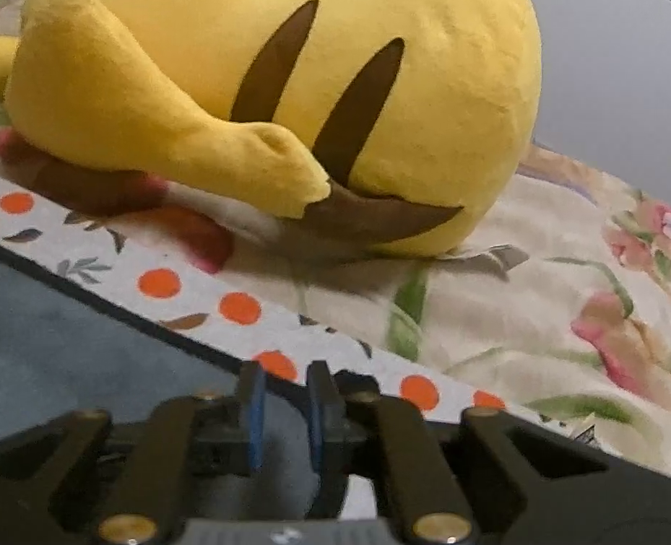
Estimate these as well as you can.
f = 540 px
| the spot at pixel (504,206) depth from viewpoint | 50 centimetres |
| camera-to-spot at pixel (144,193) distance | 33 centimetres |
| the spot at pixel (206,180) observed depth | 28 centimetres |
| closer to camera (the spot at pixel (146,69) vs the spot at pixel (326,252)) | the spot at pixel (146,69) |
